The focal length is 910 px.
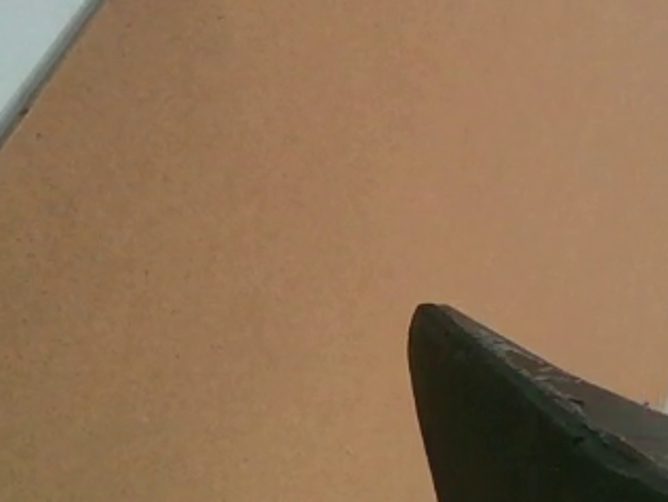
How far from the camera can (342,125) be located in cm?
25.9

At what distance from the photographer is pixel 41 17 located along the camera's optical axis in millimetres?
158

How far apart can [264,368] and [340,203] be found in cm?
5.2

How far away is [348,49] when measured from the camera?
0.257 metres

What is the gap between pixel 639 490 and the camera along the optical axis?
0.085m

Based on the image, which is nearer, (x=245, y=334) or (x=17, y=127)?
(x=17, y=127)

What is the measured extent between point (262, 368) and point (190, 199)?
0.057 m

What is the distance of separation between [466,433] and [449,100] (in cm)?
19.8

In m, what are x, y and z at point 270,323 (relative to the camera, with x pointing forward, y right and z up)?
(0.242, -0.018, -0.019)

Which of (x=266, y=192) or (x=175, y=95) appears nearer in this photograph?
(x=175, y=95)

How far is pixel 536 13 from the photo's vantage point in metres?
0.360

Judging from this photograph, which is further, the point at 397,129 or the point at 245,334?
the point at 397,129

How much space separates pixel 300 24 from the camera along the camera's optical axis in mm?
236

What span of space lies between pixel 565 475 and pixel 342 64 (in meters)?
0.175

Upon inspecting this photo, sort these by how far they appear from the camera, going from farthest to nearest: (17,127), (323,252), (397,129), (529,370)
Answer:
(397,129)
(323,252)
(17,127)
(529,370)

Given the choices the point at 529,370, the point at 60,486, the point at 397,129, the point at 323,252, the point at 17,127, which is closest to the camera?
the point at 529,370

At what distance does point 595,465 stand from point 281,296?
15.7 cm

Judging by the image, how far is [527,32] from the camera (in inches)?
14.07

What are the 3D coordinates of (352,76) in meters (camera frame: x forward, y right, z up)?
(0.260, 0.004, 0.049)

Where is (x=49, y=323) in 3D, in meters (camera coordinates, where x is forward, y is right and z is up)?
(0.174, -0.057, -0.015)

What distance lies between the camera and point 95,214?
18.0 centimetres

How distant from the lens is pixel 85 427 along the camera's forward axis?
189 millimetres

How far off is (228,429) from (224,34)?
0.327 ft
